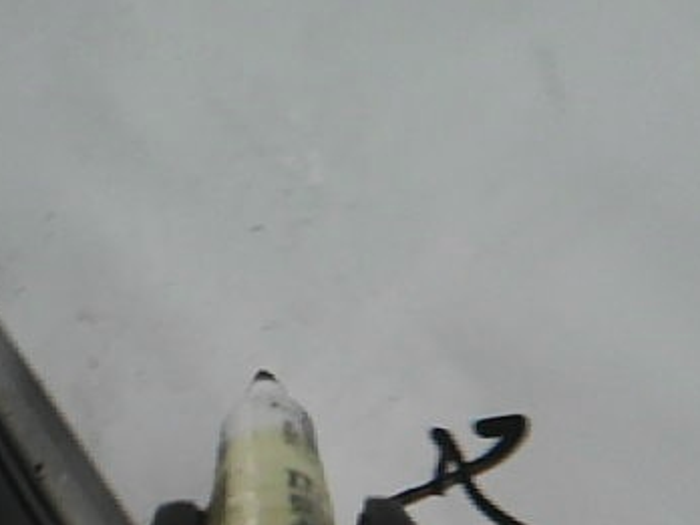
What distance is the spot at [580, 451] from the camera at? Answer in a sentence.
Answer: The distance between the lens and the spot at [580, 451] is 9.7in.
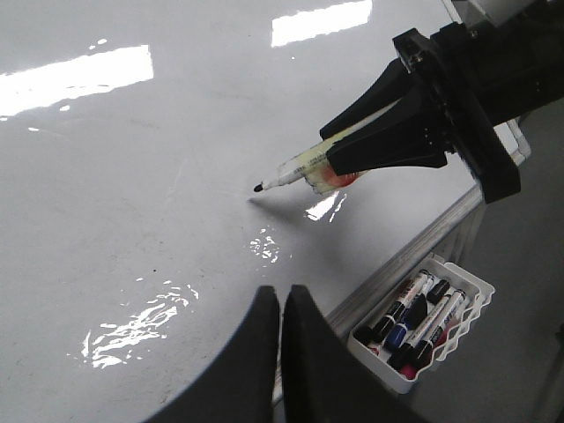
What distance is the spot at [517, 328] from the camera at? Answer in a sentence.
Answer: The distance between the lens and the spot at [517, 328] is 53.7in.
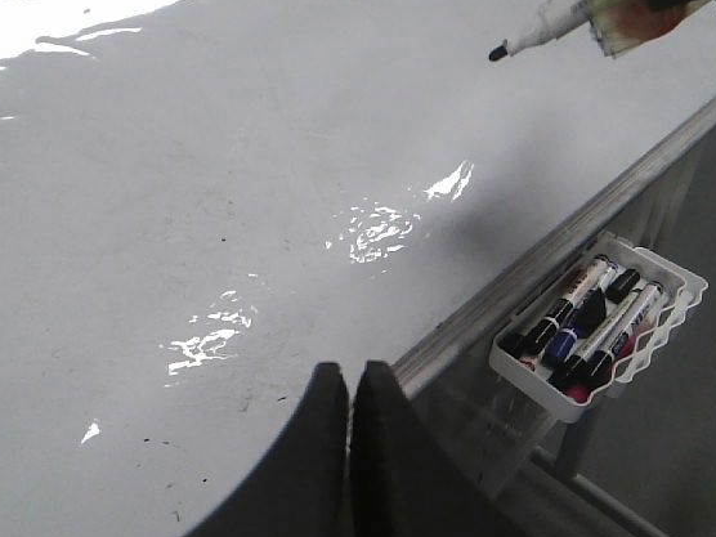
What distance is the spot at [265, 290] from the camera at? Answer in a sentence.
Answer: The distance between the lens and the spot at [265, 290] is 11.6in.
